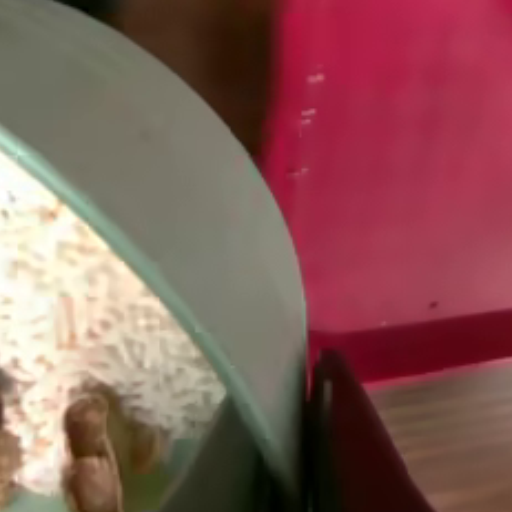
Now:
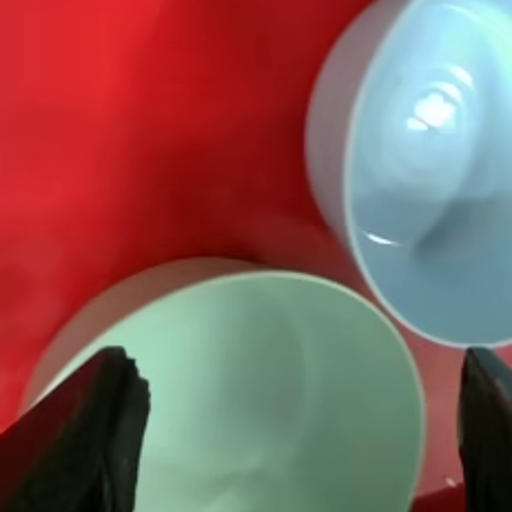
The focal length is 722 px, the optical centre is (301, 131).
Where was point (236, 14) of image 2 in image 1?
out of view
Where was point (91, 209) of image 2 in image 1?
out of view
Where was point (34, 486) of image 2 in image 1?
on the gripper
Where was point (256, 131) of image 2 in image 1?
out of view
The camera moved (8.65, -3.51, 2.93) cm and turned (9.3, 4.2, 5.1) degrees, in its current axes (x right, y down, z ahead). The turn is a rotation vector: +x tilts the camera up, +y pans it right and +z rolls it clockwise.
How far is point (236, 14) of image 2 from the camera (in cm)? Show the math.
Same point in image 1: out of view, so can't triangulate
Depth ≈ 21.3 cm
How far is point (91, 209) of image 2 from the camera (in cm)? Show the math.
Same point in image 1: out of view, so can't triangulate
Depth ≈ 20.4 cm
